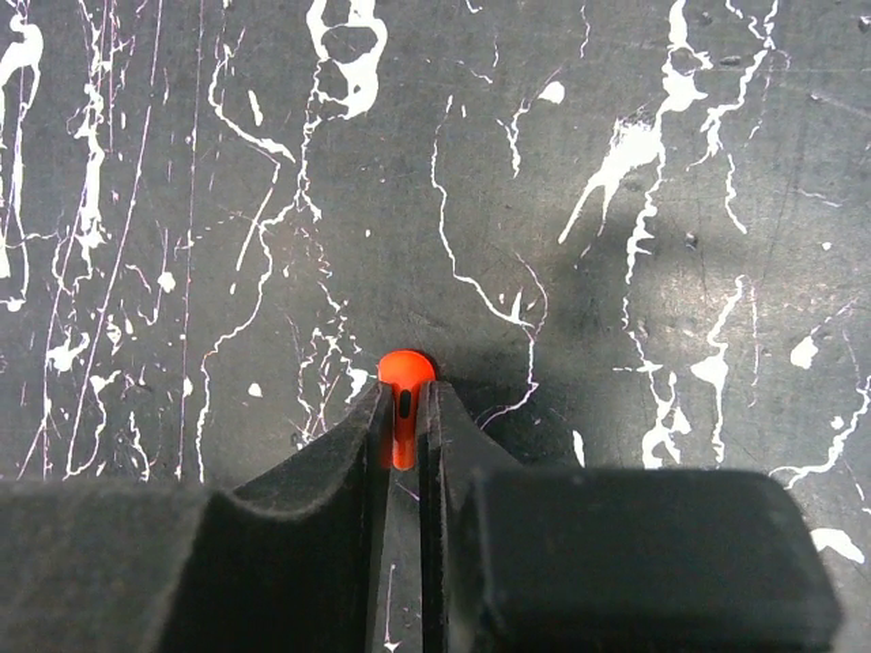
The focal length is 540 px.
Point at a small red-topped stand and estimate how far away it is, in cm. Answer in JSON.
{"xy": [403, 367], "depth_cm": 15.1}
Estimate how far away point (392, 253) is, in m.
0.157
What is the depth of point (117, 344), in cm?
18.8
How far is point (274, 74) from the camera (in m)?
0.163
